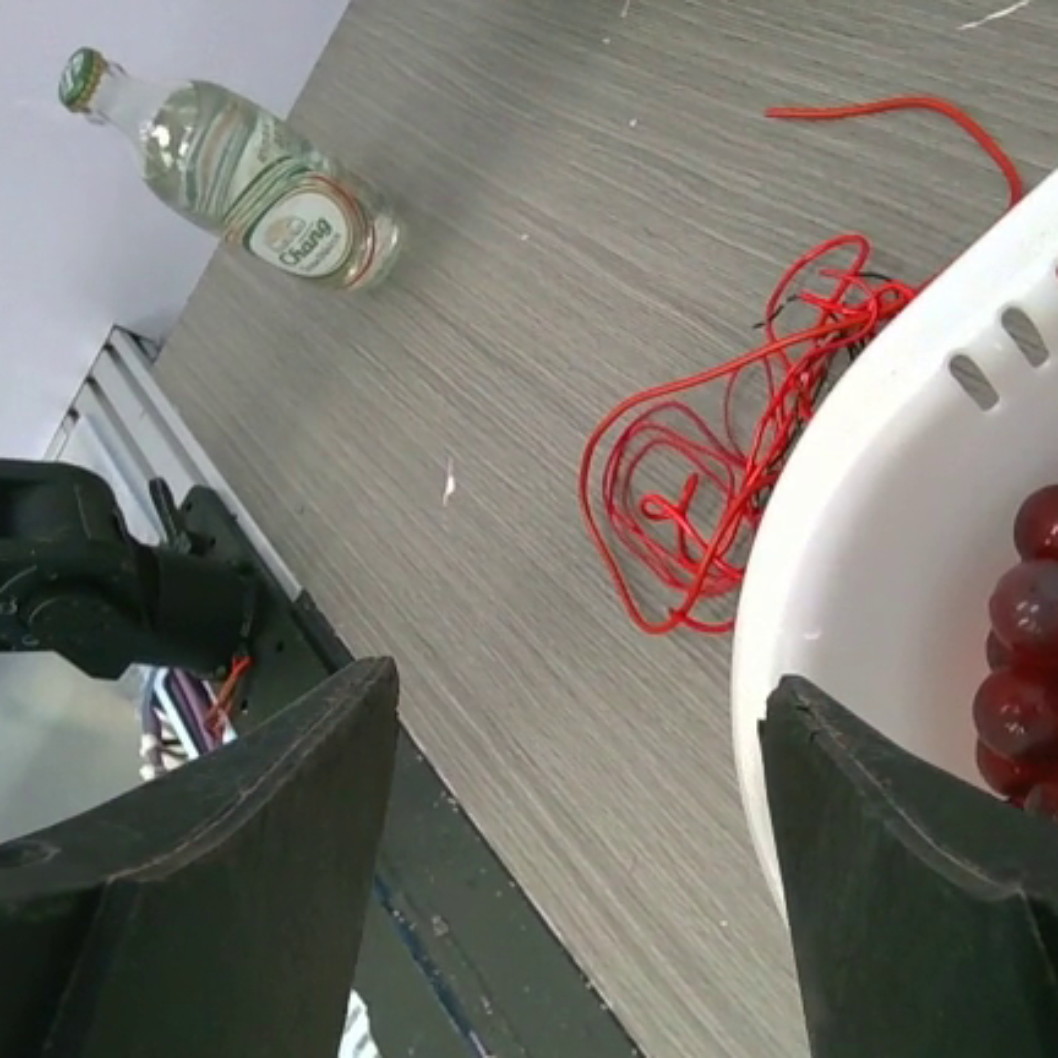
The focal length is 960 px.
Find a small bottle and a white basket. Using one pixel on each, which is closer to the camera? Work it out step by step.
Small bottle: pixel (228, 162), depth ≈ 44.5 cm
White basket: pixel (880, 549), depth ≈ 18.7 cm
Comparison: 18.7 < 44.5
Closer to the camera: white basket
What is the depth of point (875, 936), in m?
0.091
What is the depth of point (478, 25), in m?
0.521
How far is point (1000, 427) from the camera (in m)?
0.185
